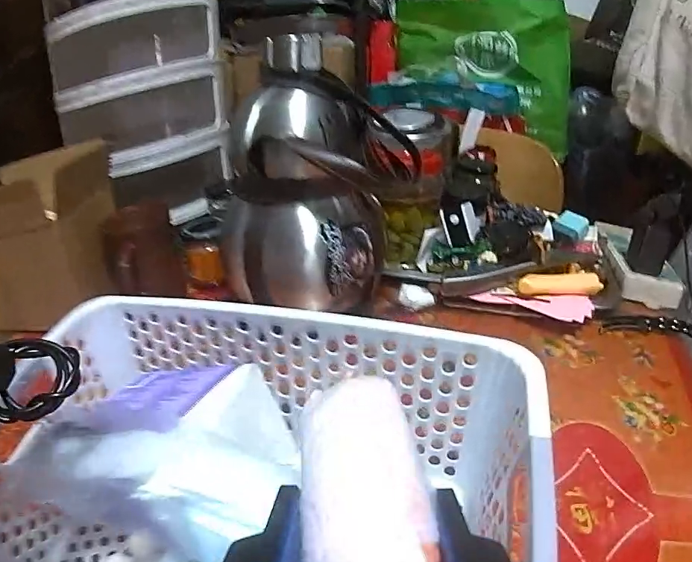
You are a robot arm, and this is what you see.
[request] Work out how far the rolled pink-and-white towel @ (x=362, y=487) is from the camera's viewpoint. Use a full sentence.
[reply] The rolled pink-and-white towel @ (x=362, y=487) has a depth from the camera of 4.1 in.
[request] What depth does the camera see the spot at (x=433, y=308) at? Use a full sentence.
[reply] The spot at (x=433, y=308) appears at a camera distance of 19.3 in.
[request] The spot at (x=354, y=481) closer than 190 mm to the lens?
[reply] yep
